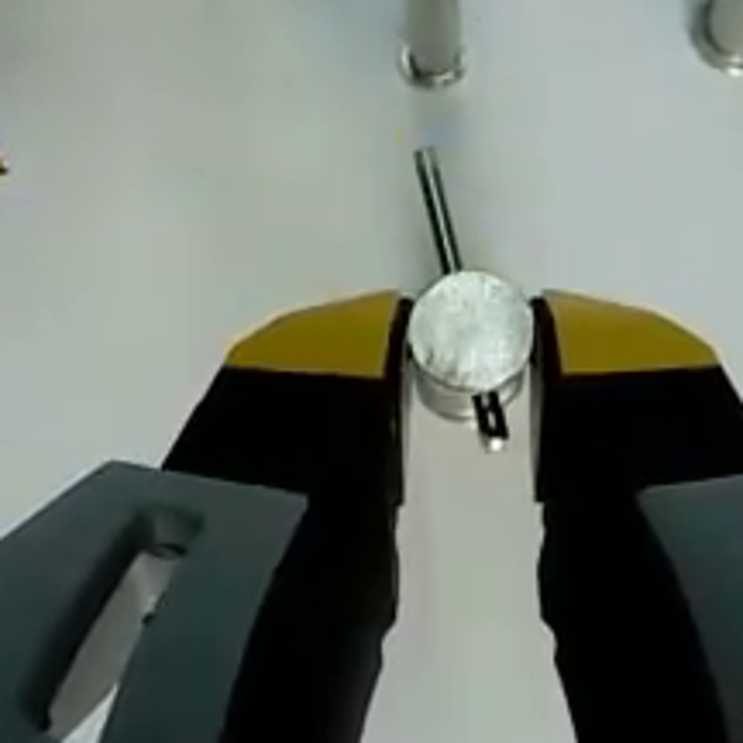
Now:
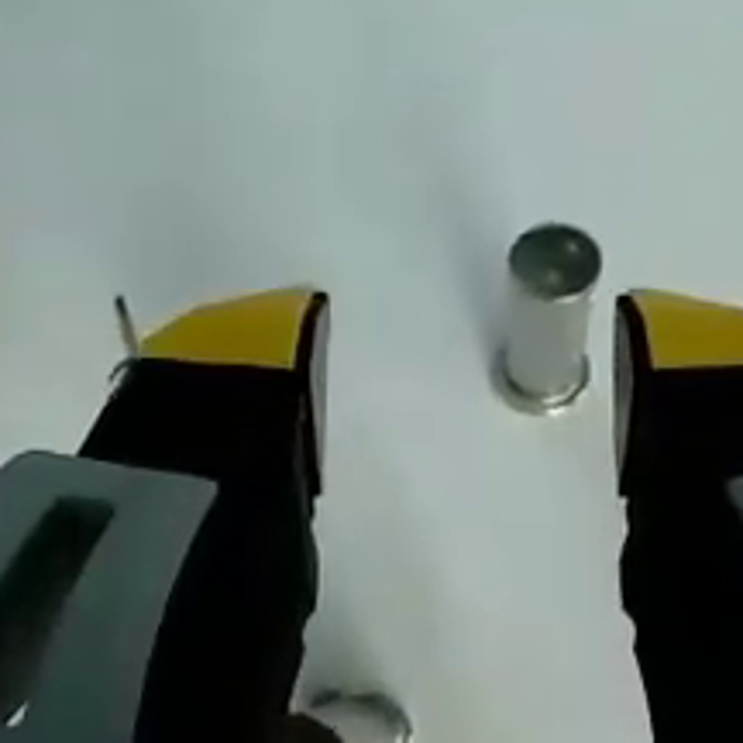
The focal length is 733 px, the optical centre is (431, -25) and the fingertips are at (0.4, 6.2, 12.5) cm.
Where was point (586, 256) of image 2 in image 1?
out of view
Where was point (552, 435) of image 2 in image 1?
out of view
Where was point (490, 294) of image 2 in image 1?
out of view
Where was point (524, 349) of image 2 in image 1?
[727, 6]
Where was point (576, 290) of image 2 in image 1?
out of view
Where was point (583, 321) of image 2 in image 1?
out of view
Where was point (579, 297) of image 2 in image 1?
out of view
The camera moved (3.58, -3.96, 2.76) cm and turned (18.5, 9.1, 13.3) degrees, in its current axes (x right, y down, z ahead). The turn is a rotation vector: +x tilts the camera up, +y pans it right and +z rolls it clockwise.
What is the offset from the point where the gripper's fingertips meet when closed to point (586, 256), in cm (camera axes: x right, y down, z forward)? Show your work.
Match in image 1: out of view, so can't triangulate
Depth ≈ 14.1 cm
Right of the camera ≈ 3.2 cm
Down from the camera ≈ 5.8 cm
Offset = (right, down, depth) - fingertips = (3.2, 5.8, 14.1) - (0.4, 6.2, 12.5) = (2.8, -0.4, 1.6) cm
Between the fingers? no
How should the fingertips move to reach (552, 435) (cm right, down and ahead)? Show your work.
Match in image 1: out of view, so can't triangulate
Depth ≈ 16.3 cm
Right of the camera ≈ 3.1 cm
Down from the camera ≈ 12.0 cm
Offset = (right, down, depth) - fingertips = (3.1, 12.0, 16.3) - (0.4, 6.2, 12.5) = (2.7, 5.8, 3.8) cm
Between the fingers? no
